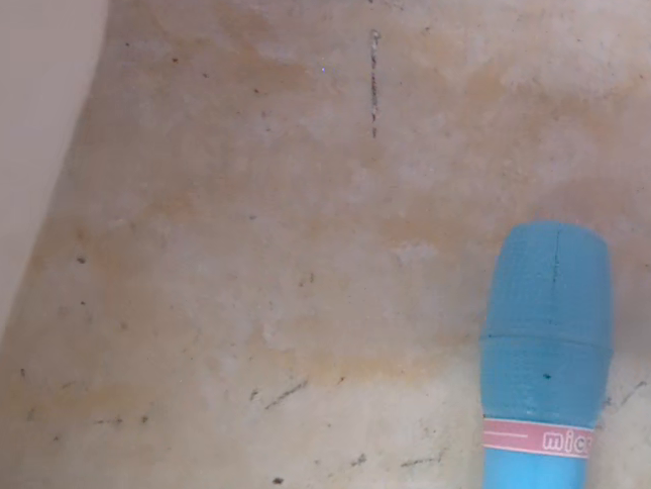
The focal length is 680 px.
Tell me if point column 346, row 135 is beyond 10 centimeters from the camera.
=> Yes.
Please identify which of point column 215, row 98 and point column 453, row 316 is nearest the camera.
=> point column 453, row 316
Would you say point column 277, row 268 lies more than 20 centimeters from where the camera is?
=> Yes.
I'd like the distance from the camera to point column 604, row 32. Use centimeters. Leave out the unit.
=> 27.5
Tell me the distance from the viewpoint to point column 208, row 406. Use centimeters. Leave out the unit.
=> 26.3
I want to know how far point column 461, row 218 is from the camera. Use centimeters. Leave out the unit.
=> 26.4
